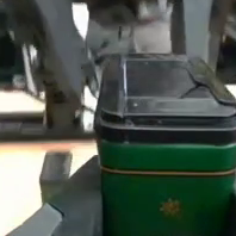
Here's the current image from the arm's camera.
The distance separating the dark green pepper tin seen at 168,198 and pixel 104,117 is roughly 21 millimetres.
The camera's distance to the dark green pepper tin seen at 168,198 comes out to 80 millimetres.
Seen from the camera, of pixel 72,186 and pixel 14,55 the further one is pixel 14,55.
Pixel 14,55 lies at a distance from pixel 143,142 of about 2695 millimetres.
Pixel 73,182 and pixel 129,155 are 16 millimetres apart.
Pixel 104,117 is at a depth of 79 millimetres.
